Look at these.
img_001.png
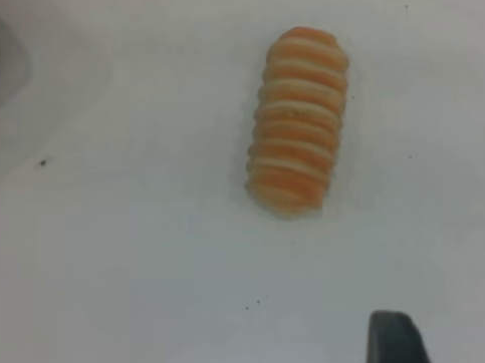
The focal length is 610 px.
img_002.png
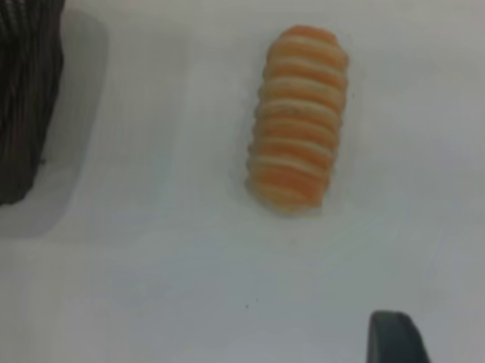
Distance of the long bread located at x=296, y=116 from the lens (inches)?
16.6
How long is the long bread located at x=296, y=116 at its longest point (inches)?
5.6
